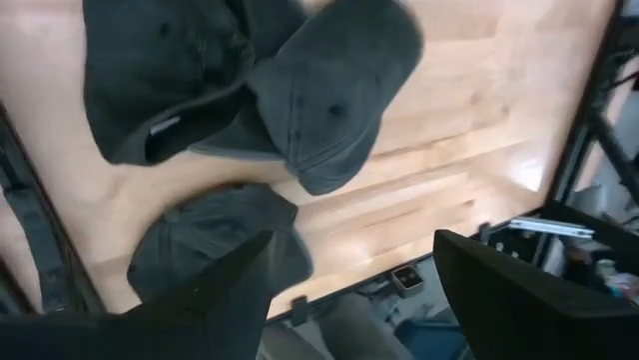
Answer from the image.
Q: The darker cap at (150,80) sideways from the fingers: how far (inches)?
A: left: 5.9 inches
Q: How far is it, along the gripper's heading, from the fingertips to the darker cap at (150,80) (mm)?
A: around 176 millimetres
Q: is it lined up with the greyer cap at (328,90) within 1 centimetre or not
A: no
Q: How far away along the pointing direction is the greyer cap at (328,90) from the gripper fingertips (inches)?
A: around 7.6 inches
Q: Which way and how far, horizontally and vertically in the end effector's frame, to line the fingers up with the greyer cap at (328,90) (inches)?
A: left: 0.2 inches and up: 1.4 inches
